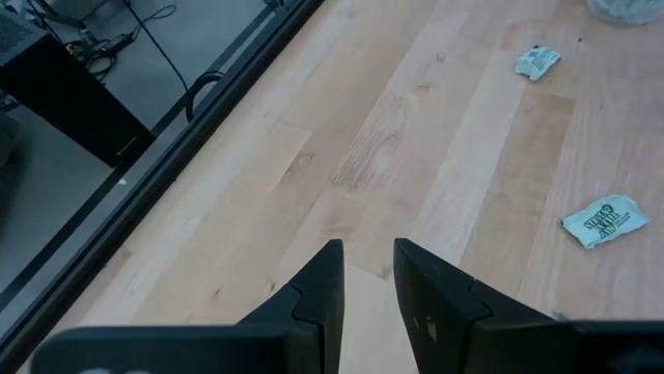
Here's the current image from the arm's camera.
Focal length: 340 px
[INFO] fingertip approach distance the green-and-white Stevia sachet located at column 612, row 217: 6.0 inches
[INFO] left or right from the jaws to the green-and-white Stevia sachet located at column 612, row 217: right
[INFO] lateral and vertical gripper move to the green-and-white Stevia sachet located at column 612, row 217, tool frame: 8.6 inches right, then 2.3 inches down
